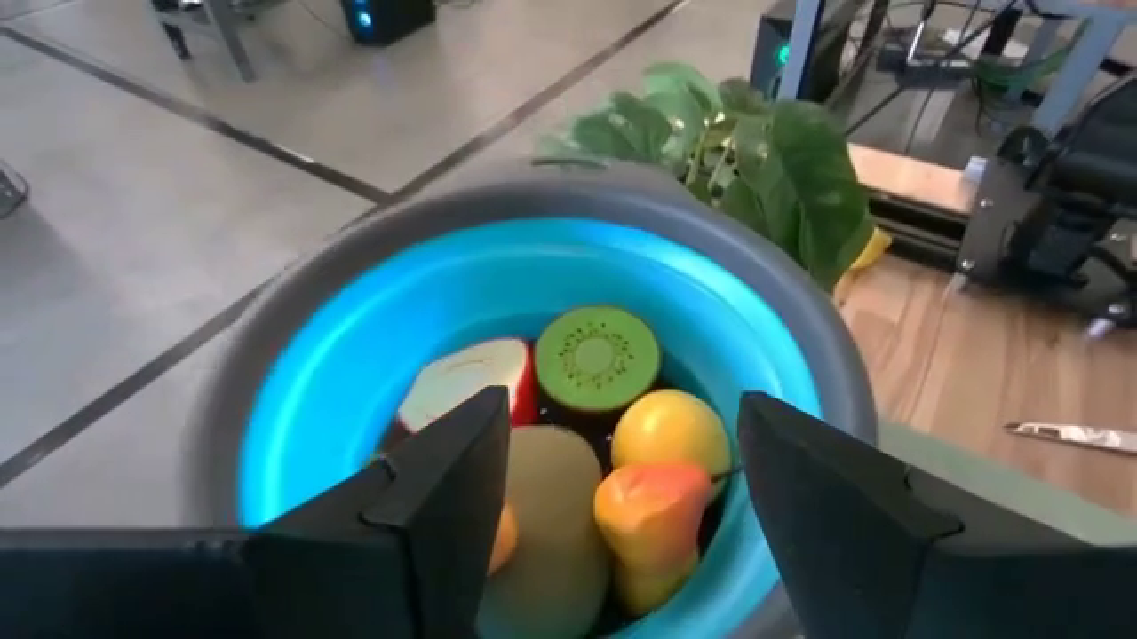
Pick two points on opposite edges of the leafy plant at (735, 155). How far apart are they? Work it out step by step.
Real size: about 15.6 cm
Edge pixels: (611, 96), (869, 220)
Size in the image = sqrt((869 - 611)^2 + (220 - 96)^2) = 286 px
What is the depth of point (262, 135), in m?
2.53
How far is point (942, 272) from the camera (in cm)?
52.6
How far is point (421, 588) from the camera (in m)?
0.06
